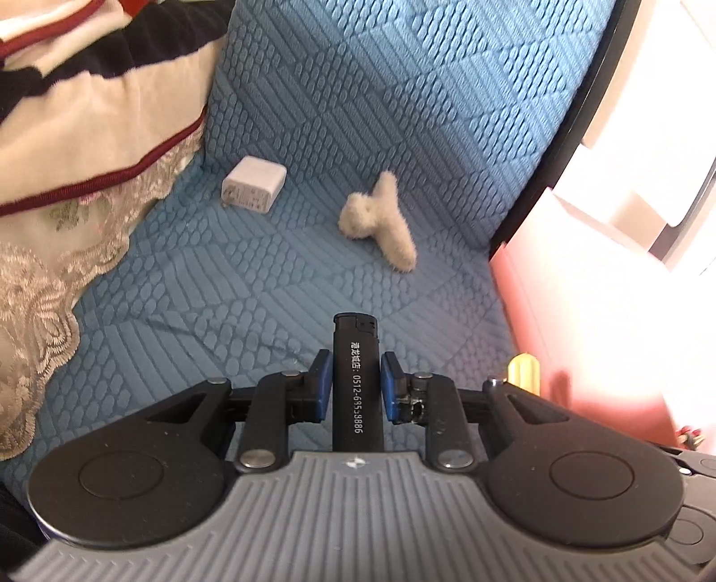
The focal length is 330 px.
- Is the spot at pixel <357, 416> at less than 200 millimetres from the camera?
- Yes.
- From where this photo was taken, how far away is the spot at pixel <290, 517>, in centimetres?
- 4.5 centimetres.
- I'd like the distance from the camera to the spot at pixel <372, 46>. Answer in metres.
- 0.256 metres.
